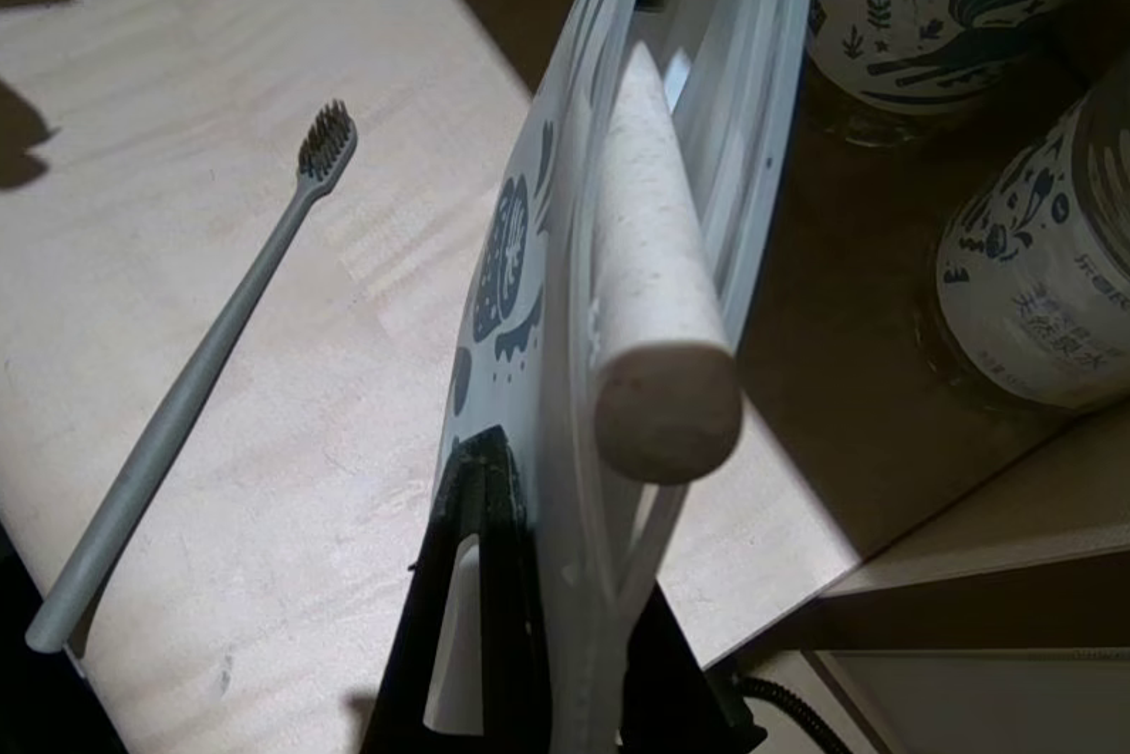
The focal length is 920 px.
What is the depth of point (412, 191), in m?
0.28
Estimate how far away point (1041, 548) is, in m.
0.17
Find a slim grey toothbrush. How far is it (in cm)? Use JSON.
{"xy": [326, 151], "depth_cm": 27.6}
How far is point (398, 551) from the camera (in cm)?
26.4
